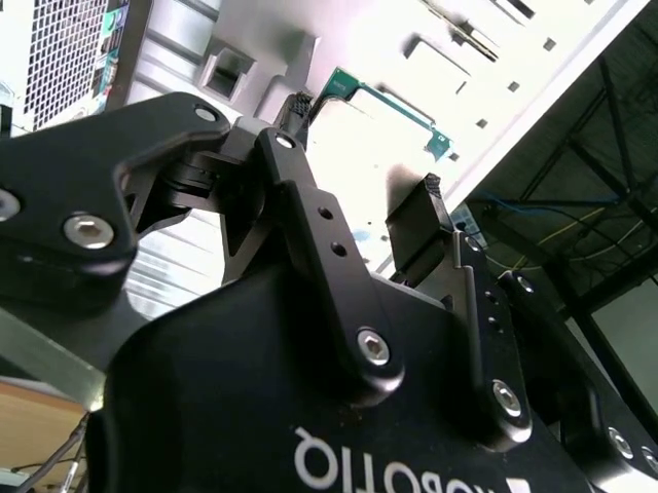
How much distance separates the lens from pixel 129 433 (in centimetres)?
5.2

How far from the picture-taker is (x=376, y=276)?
9.9cm

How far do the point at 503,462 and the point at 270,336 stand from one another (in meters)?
0.049

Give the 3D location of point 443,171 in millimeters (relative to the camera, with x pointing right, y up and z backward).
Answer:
(116, 74, -406)

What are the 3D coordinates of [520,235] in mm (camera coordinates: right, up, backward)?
(677, 33, -1416)

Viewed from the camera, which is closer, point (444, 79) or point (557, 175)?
point (444, 79)

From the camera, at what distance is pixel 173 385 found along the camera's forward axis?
2.21 inches

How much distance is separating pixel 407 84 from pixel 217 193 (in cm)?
28.1

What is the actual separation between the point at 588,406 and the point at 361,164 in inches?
3.86

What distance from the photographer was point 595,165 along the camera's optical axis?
44.00 inches

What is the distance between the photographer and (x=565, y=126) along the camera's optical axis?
1.170 metres

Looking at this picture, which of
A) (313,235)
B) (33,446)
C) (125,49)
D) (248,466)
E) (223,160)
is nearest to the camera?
(248,466)

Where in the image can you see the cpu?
[396, 106]

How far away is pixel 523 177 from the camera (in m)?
1.277

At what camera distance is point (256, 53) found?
33.1cm

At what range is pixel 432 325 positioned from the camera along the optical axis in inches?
3.75

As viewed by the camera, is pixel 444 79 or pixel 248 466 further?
pixel 444 79

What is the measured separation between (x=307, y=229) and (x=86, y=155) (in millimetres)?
44
